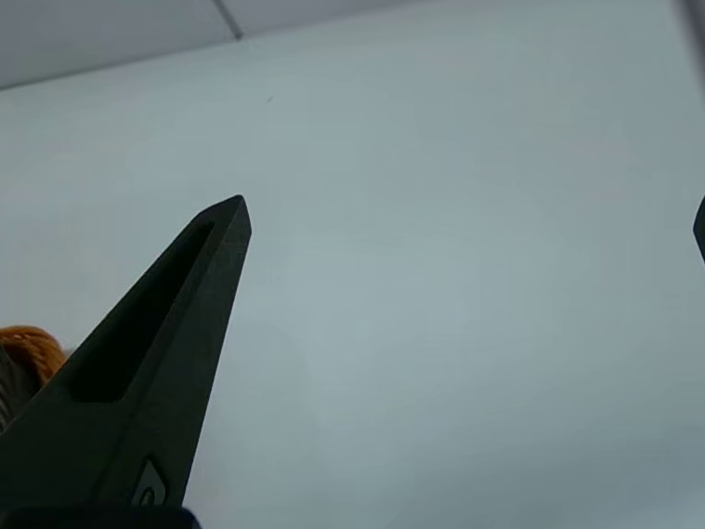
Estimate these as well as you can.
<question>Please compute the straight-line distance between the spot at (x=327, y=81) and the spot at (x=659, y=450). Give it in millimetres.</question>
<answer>About 425 millimetres, straight-line.</answer>
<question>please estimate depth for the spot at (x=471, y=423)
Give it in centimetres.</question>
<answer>46.9 centimetres.</answer>
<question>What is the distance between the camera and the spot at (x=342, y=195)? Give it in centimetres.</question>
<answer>Its depth is about 53.1 centimetres.</answer>
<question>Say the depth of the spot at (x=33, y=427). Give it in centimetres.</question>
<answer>Somewhere near 7.8 centimetres.</answer>
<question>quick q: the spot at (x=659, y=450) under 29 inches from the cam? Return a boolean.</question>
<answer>True</answer>
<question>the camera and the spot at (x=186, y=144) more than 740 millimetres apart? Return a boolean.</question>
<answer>False</answer>
